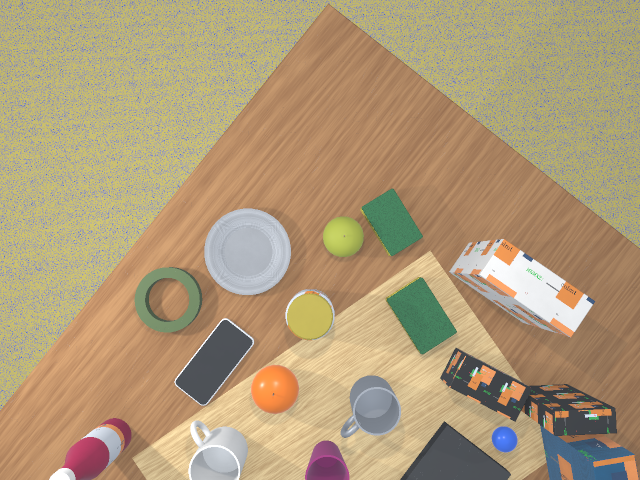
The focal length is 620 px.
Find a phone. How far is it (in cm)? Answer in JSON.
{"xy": [214, 361], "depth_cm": 108.0}
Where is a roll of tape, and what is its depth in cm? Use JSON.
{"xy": [147, 310], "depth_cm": 106.7}
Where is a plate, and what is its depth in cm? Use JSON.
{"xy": [247, 251], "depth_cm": 109.1}
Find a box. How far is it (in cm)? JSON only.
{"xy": [485, 384], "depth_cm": 101.1}
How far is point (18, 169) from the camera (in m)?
1.746
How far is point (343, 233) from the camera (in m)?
1.032
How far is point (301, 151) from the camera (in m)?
1.101
